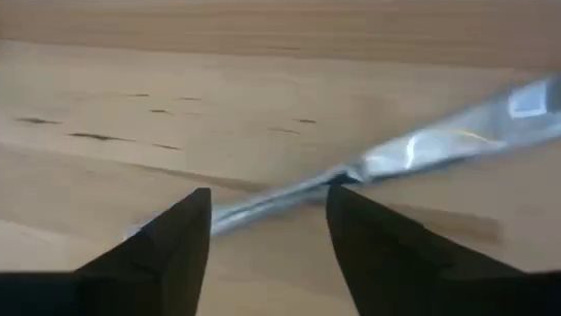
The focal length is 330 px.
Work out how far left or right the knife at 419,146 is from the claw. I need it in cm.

6.4 centimetres right.

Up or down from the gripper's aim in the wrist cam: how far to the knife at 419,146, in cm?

0.7 centimetres up.

